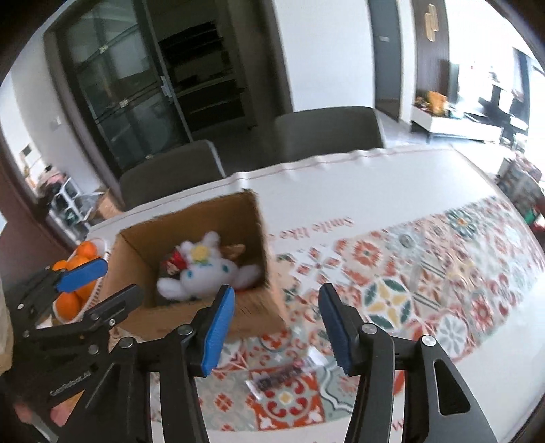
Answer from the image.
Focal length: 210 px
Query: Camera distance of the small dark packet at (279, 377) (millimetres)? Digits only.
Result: 247
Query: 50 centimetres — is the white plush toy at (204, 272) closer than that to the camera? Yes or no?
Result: yes
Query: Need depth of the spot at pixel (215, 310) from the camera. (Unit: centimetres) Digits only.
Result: 9.7
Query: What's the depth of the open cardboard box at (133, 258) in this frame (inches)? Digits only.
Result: 11.7
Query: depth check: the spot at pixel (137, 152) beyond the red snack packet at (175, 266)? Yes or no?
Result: yes
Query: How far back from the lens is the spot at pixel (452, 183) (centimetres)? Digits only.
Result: 42.2
